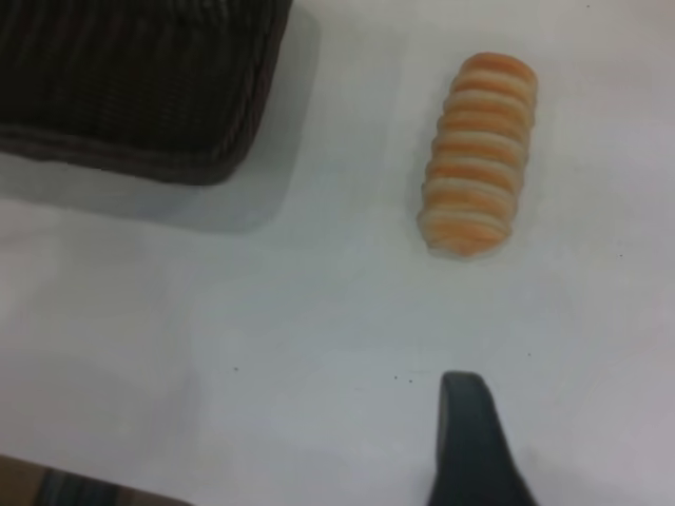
(1) How long is the bread located at [471, 187] from one end to the other?
Solution: 14.0 cm
(2) Before I pick it up, is the bread located at [471, 187] wider than 3 cm? Write 1 for yes and 0 for no.
Solution: 1
(3) Compute the depth of the bread located at [471, 187] in camera coordinates.
Solution: 40.4 cm
